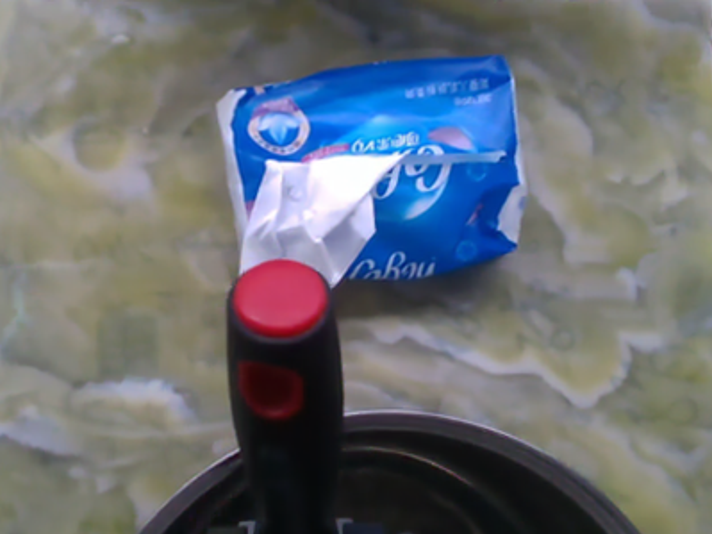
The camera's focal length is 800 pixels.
Q1. Measure the width of the blue-and-white tissue pack at x=377, y=175 from the image.
[a] 22.4 centimeters
[b] 14.0 centimeters
A1. [b]

Q2. Looking at this photo, what's the depth of the blue-and-white tissue pack at x=377, y=175?
[a] 18.7 centimeters
[b] 38.2 centimeters
[c] 78.1 centimeters
[d] 9.1 centimeters
A2. [b]

